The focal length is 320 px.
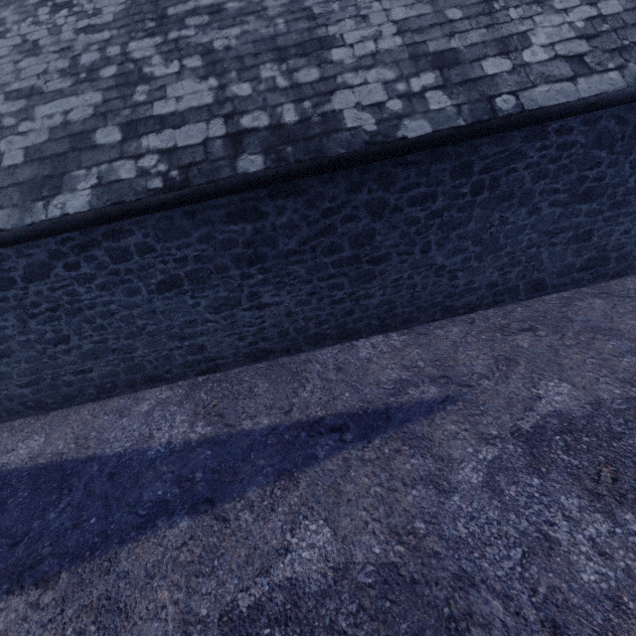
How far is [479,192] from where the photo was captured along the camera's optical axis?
444 cm

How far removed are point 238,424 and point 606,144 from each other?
20.7 feet

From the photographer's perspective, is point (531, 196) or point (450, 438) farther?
point (531, 196)

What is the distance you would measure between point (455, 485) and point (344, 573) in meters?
1.35

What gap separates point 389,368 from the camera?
477 cm

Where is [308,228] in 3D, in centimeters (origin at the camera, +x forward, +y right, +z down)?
(439, -13, -124)

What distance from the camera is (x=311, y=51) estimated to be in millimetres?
4254

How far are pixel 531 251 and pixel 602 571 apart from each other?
4.13 m

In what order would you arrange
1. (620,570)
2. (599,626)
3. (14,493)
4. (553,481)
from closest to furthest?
1. (599,626)
2. (620,570)
3. (553,481)
4. (14,493)

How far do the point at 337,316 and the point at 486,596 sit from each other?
363cm

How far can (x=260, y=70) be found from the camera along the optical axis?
4.21 meters

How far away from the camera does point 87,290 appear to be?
4449 mm

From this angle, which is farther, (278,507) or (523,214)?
(523,214)

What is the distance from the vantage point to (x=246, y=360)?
5418mm

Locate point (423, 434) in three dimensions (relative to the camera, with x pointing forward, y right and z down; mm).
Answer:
(3738, 1244, 1373)

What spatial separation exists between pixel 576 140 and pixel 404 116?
241 cm

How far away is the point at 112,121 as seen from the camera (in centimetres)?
412

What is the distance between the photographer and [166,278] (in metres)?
4.50

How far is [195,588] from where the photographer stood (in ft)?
9.46

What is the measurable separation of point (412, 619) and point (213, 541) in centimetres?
194

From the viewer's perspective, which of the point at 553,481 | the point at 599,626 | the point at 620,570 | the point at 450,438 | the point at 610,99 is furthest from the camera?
the point at 610,99

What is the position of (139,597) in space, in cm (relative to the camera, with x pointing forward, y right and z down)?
(291, -163, 256)

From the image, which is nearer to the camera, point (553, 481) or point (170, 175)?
point (553, 481)
